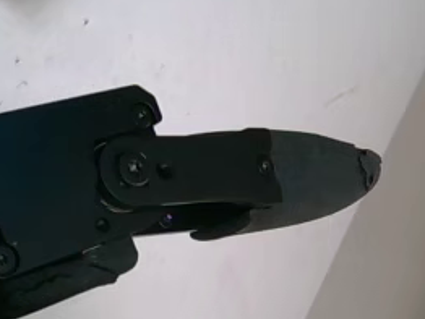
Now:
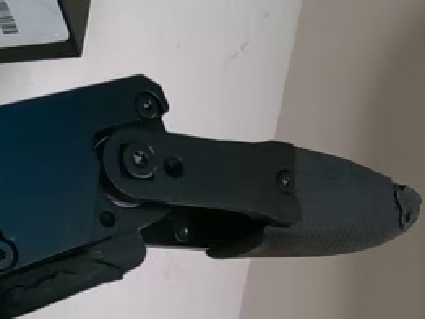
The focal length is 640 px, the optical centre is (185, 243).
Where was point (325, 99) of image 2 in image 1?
out of view
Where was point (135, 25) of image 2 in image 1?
[247, 27]
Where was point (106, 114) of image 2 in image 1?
on the gripper
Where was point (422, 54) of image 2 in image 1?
out of view
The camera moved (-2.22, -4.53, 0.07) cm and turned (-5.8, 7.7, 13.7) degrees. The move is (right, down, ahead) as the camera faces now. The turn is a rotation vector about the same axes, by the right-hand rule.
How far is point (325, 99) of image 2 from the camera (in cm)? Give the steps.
In image 1: out of view, so can't triangulate
Depth ≈ 80.6 cm
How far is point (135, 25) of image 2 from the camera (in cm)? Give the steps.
In image 1: (247, 27)
Lens distortion: small
Without the rotation = (247, 27) rotated by (5.8, -7.7, -13.7) degrees = (99, -46)
Parallax in y = -46 − 25 = -71 px
Pixels from centre = -46 − 243 = -289 px
Depth = (focal length × move down − pixels from centre × move ahead) / parallax = (640 × (-4.53) − (-289) × 0.07) / (-71) = (-2899.2 − (-20.23)) / (-71) = -2878.97 / (-71) = 40.5 cm
